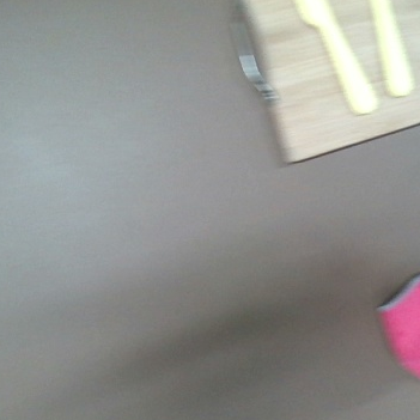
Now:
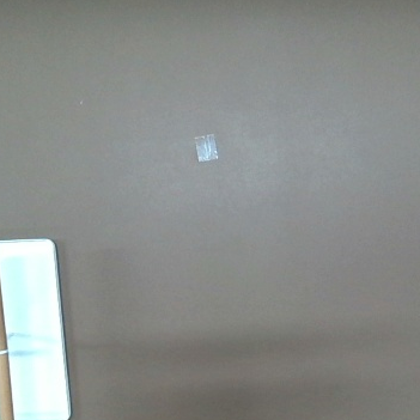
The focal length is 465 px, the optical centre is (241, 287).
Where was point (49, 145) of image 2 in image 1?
out of view
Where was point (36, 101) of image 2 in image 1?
out of view
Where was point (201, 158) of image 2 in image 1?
out of view
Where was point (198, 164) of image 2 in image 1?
out of view
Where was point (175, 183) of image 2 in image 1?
out of view
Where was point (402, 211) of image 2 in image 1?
[53, 278]
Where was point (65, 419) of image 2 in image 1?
out of view
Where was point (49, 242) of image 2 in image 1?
out of view
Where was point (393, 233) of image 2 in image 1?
[51, 308]
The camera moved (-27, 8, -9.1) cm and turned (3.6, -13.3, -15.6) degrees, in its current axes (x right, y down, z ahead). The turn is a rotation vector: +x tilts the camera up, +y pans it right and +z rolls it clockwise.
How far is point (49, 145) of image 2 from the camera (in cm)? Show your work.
Same point in image 1: out of view, so can't triangulate
Depth by eye ≈ 56.9 cm
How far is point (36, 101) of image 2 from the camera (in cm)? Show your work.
Same point in image 1: out of view, so can't triangulate
Depth by eye ≈ 56.2 cm
